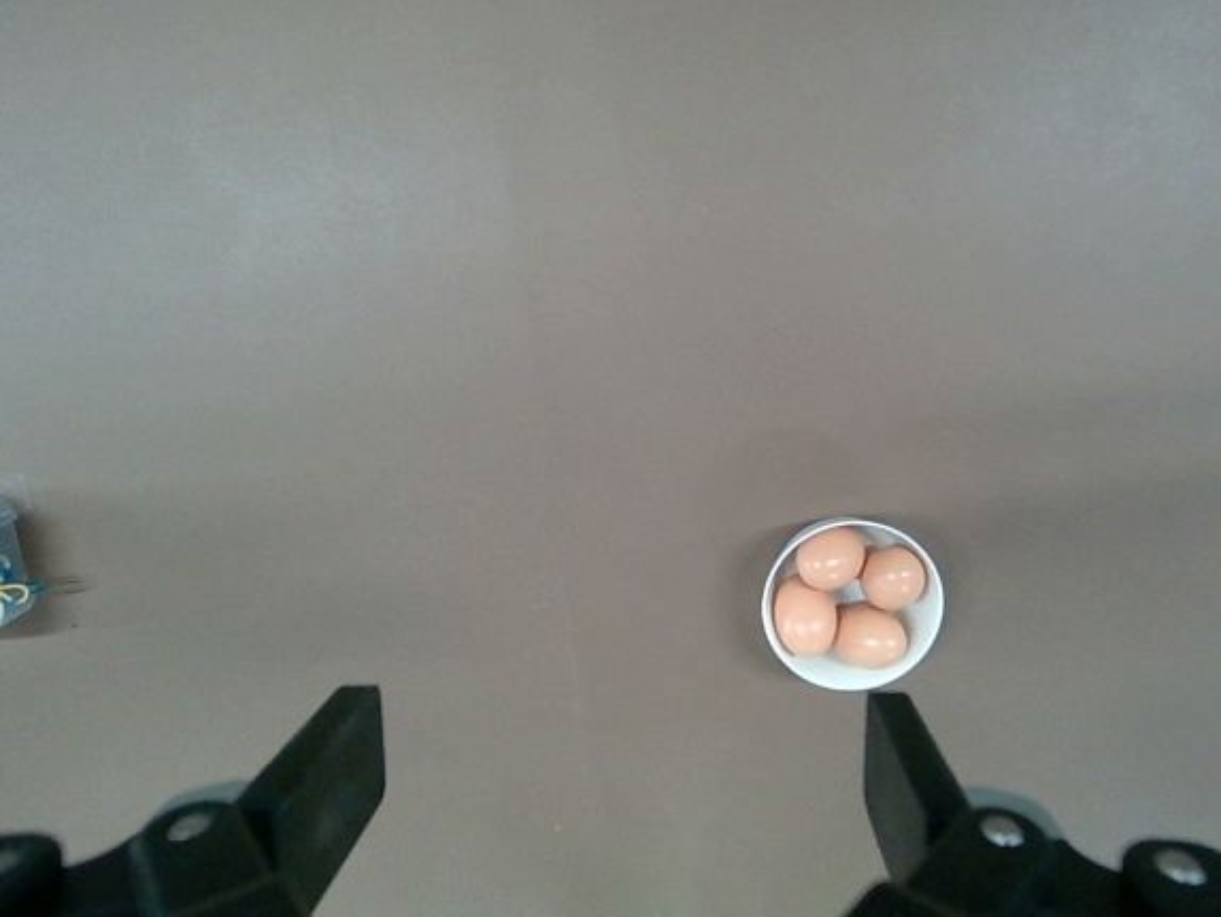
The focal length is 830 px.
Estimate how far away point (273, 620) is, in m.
0.595
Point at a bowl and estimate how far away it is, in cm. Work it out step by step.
Location: (824, 671)
Edges: (762, 604), (943, 604)
Apparent size = 943 - 762 = 181 px
Physical size: about 11.9 cm
Depth = focal length * physical size / apparent size = 830 * 11.9 / 181 = 54.6 cm
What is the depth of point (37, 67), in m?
0.535
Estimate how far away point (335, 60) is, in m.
0.530
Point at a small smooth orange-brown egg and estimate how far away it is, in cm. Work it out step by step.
Location: (896, 575)
Edges: (862, 577), (926, 577)
Apparent size = 926 - 862 = 64 px
Physical size: about 4.1 cm
Depth = focal length * physical size / apparent size = 830 * 4.1 / 64 = 53.2 cm
